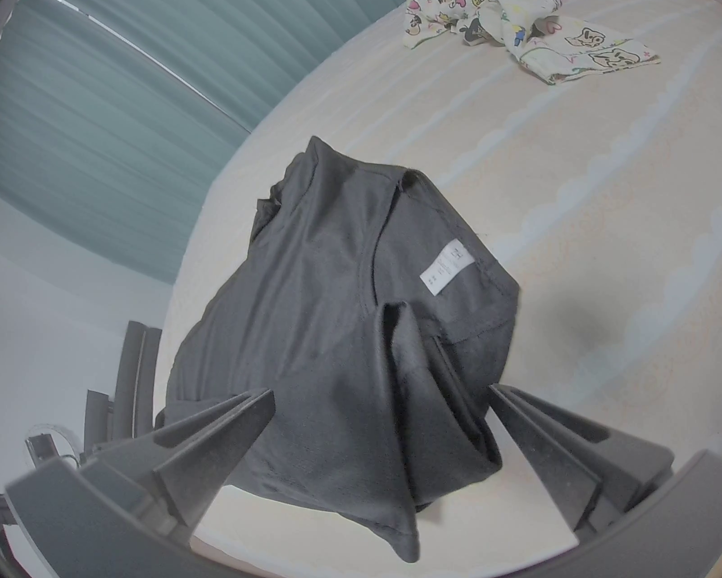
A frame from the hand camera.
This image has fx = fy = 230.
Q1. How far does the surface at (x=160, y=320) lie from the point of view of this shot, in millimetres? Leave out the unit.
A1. 1708

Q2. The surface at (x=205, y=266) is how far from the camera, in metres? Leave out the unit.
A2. 0.487

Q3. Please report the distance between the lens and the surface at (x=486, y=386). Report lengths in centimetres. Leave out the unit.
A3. 9.5

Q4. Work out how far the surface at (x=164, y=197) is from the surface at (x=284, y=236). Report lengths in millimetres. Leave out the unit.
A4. 1859

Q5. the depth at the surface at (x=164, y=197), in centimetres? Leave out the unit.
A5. 134.9

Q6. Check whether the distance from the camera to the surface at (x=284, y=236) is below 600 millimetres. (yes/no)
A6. yes

